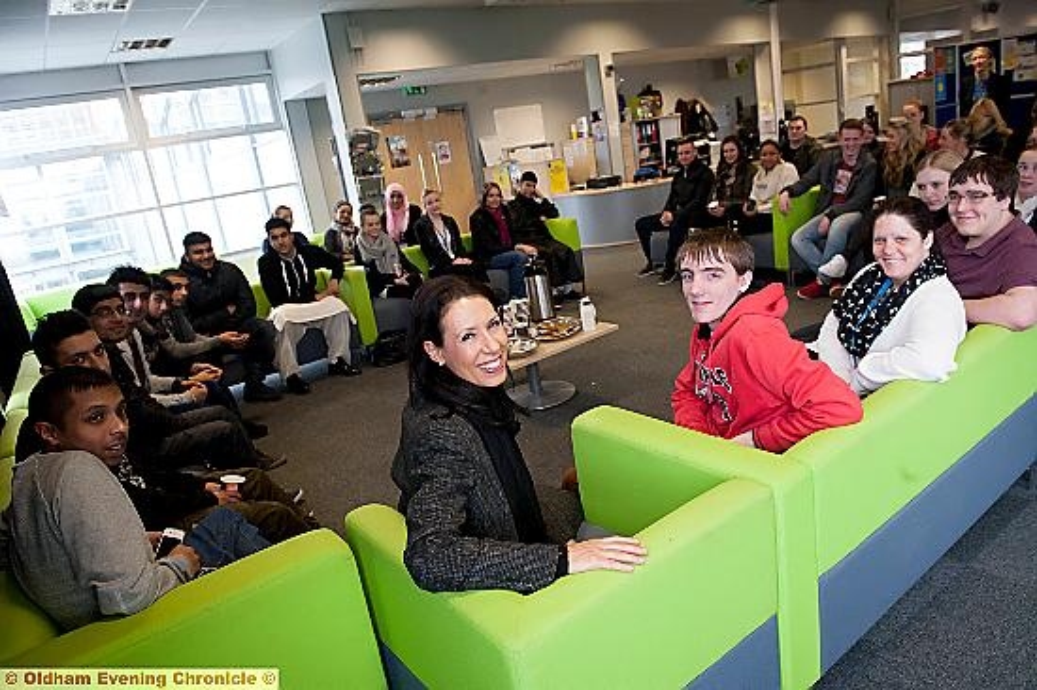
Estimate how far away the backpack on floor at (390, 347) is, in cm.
550.8
